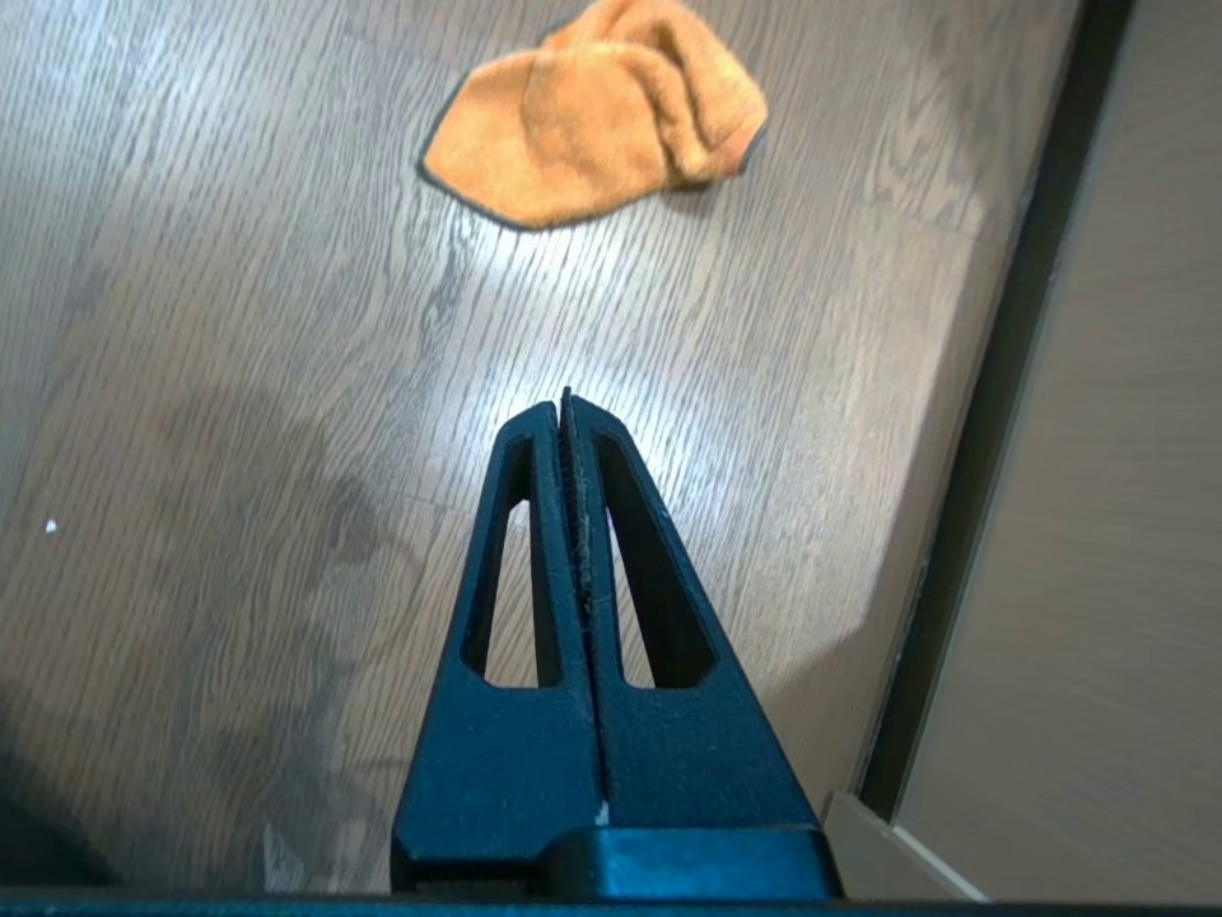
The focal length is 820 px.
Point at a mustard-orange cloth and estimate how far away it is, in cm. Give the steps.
Position in the image: (612, 116)
Opposite edges: (423, 158), (741, 65)
Size in pixels = √((741 − 423)² + (158 − 65)²) = 331 px
Actual size ≈ 22.1 cm
Distance from the camera = focal length × actual size / size in pixels = 820 × 22.1 / 331 = 54.7 cm
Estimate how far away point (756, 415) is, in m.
0.587
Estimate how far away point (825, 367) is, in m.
0.592
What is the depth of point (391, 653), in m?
0.564
